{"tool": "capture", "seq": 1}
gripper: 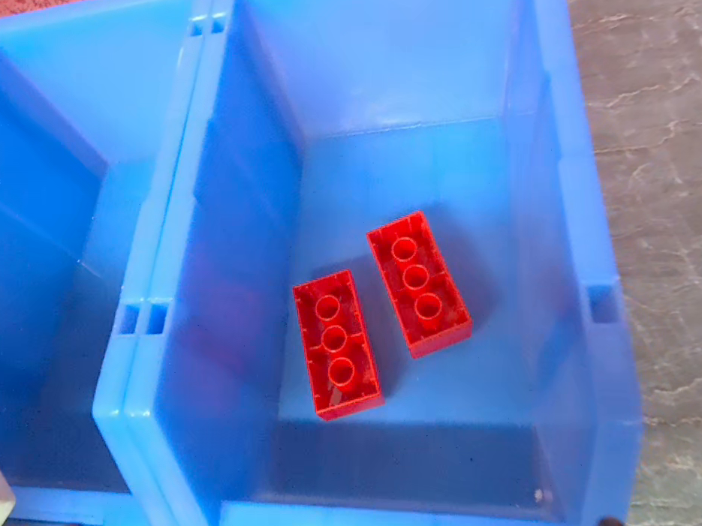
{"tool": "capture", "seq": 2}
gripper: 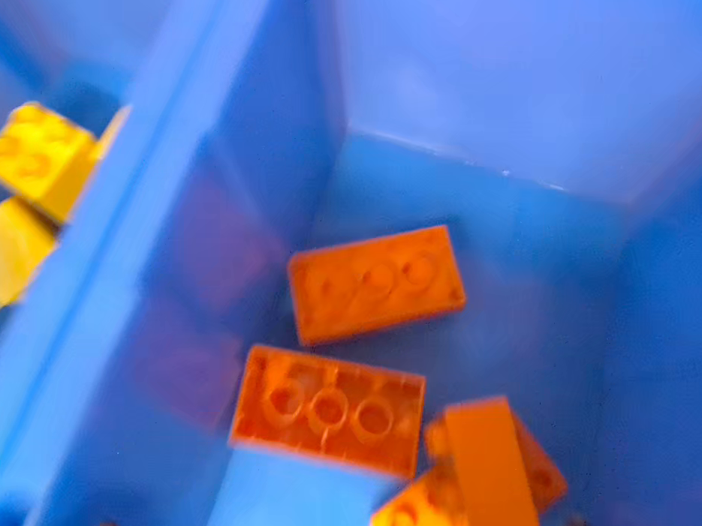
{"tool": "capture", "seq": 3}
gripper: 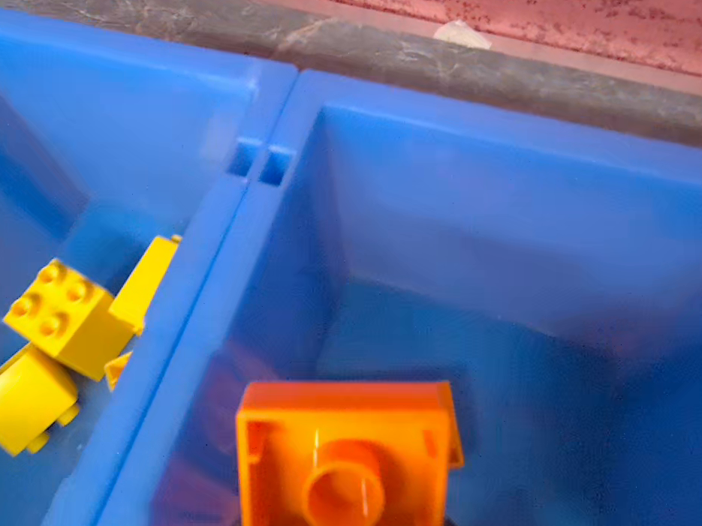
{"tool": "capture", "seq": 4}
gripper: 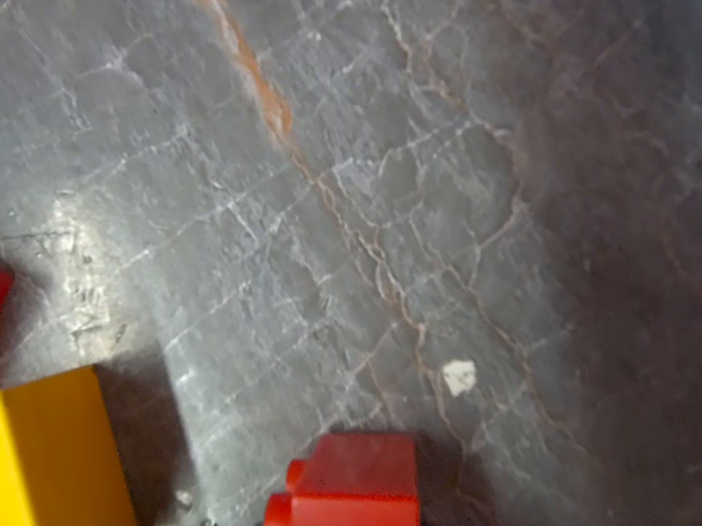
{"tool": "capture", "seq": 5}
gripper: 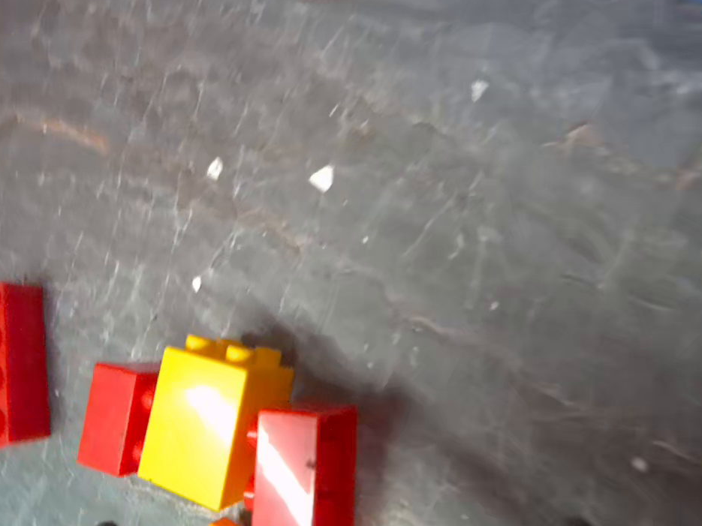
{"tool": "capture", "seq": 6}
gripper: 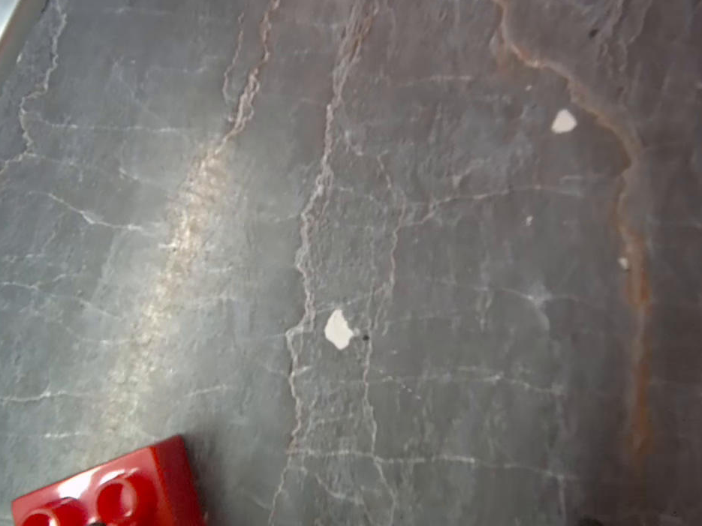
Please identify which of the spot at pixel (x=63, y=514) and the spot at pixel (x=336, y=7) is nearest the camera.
spot at pixel (x=63, y=514)
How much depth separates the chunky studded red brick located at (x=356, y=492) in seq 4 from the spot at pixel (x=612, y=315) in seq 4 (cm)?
3.4
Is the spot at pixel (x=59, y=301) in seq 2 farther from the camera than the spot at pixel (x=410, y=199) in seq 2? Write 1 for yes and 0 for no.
0
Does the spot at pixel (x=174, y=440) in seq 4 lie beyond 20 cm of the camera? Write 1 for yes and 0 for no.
0
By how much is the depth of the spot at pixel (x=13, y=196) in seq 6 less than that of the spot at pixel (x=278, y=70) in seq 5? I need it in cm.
6.5
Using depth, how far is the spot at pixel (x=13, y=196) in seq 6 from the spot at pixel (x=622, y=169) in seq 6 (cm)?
16.3
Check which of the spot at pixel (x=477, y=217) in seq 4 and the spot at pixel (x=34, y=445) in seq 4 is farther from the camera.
spot at pixel (x=477, y=217) in seq 4
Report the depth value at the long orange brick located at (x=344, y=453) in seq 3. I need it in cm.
7.6
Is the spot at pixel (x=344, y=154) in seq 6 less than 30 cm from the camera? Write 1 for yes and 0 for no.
1
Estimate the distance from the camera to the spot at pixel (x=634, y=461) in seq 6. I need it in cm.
12.3
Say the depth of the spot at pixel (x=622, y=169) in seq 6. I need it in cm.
13.6
